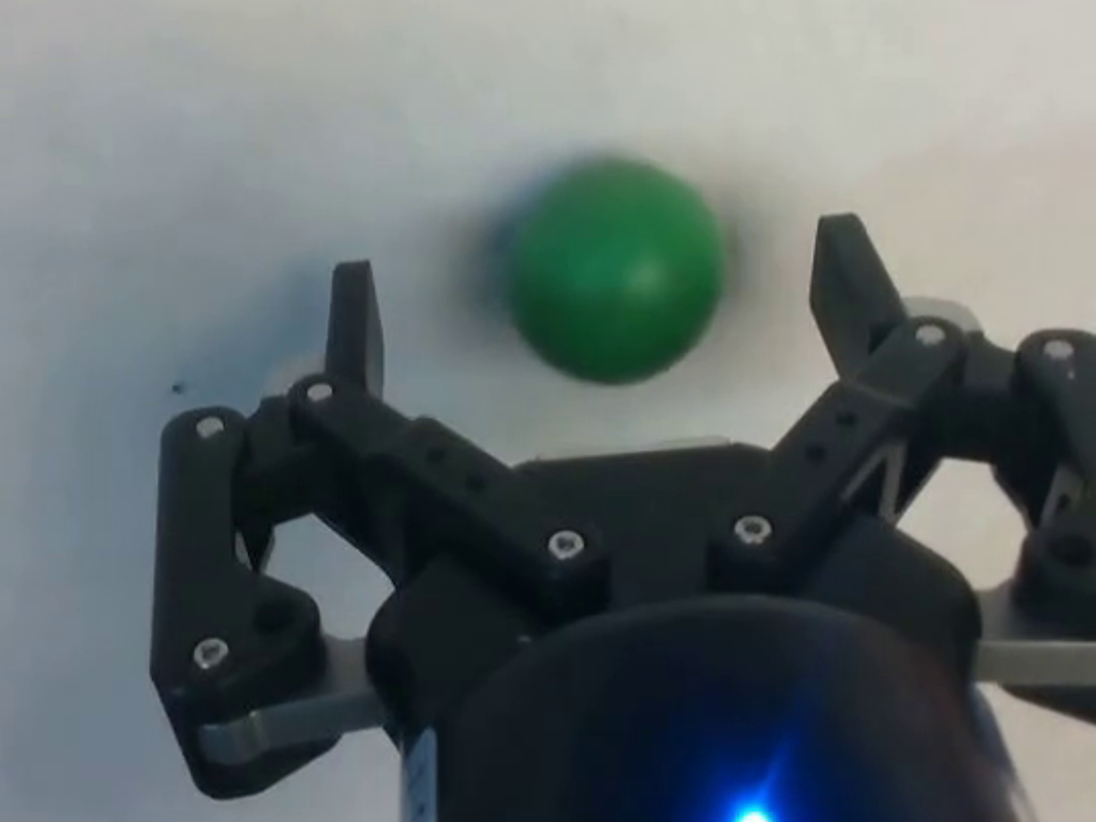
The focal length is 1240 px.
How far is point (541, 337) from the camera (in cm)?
24.2
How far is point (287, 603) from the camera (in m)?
0.150
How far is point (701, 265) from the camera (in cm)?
23.4
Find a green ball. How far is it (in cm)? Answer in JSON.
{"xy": [619, 244], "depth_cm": 22.9}
